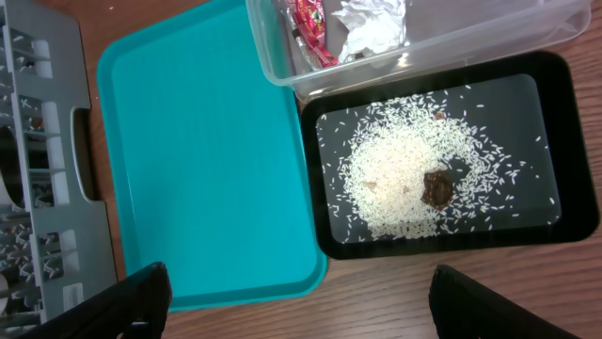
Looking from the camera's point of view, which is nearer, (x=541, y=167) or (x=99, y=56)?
(x=541, y=167)

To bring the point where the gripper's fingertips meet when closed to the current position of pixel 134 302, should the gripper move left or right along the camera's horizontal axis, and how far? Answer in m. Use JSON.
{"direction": "left", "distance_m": 0.041}

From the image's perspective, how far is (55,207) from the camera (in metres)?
0.414

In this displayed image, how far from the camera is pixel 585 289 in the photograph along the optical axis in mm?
312

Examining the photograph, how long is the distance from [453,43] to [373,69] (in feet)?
0.240

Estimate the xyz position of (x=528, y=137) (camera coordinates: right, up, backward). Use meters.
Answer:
(0.248, 0.032, -0.326)

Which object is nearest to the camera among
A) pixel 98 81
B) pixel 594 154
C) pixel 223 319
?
pixel 594 154

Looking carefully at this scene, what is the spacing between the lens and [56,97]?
17.76 inches

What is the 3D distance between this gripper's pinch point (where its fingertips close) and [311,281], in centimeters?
30.4

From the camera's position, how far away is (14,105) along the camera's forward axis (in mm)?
401

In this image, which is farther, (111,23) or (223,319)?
(111,23)

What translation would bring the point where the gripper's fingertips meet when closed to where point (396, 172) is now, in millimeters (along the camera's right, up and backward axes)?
(116, 29, -266)

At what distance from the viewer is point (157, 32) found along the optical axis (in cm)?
45.5

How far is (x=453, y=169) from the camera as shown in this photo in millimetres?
346

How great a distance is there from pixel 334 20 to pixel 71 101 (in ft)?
1.365

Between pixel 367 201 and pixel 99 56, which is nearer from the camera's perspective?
pixel 367 201

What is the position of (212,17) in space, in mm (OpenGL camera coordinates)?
(-124, 216, -436)

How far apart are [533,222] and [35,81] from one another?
65.9cm

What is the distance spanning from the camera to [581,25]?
1.008 ft

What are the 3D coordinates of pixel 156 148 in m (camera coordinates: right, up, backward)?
(-0.214, 0.030, -0.459)

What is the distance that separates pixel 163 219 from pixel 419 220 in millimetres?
356

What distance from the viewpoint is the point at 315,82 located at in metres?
0.315

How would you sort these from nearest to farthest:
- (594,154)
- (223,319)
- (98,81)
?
1. (594,154)
2. (223,319)
3. (98,81)

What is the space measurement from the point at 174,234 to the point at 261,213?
0.468 feet

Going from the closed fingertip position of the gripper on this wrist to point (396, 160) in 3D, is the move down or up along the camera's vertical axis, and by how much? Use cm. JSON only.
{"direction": "up", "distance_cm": 4.4}

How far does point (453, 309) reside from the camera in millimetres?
81

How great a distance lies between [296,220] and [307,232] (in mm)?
20
